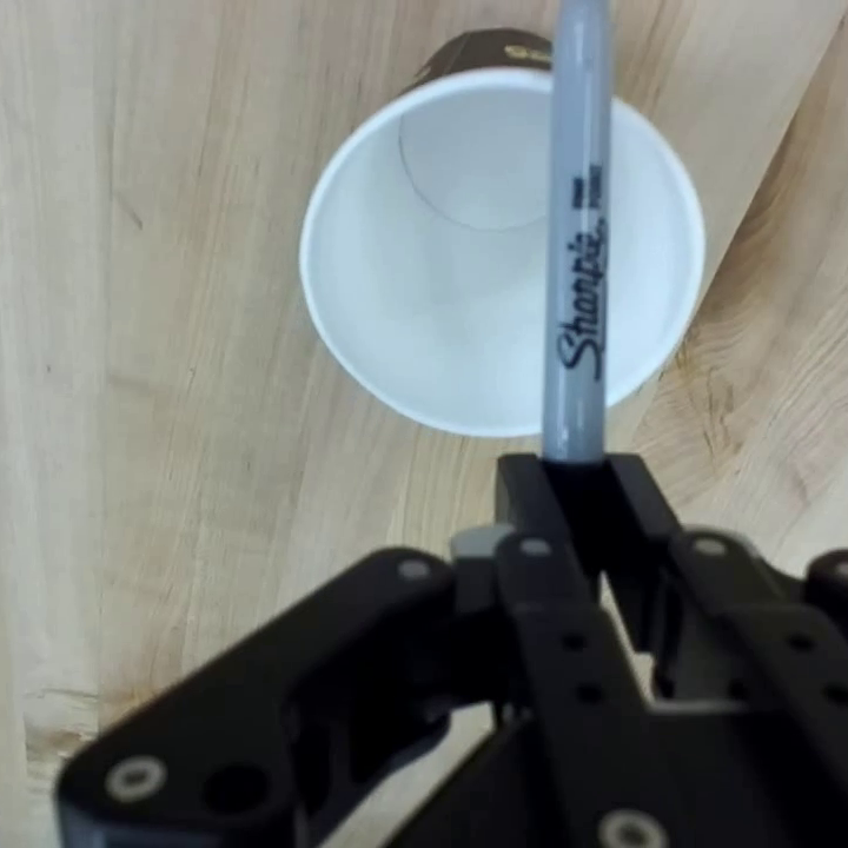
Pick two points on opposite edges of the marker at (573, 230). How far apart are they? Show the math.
True size: about 1.0 cm
Opposite edges: (548, 230), (606, 232)
Size in pixels = sqrt((606 - 548)^2 + (232 - 230)^2) = 58 px
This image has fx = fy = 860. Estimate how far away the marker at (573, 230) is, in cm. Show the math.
Depth = focal length * true size / size in pixels = 860 * 1.0 / 58 = 14.8 cm
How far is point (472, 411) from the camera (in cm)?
22.1
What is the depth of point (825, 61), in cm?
26.2
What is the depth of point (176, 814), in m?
0.080
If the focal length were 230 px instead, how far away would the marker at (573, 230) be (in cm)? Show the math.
Depth = focal length * true size / size in pixels = 230 * 1.0 / 58 = 4.0 cm
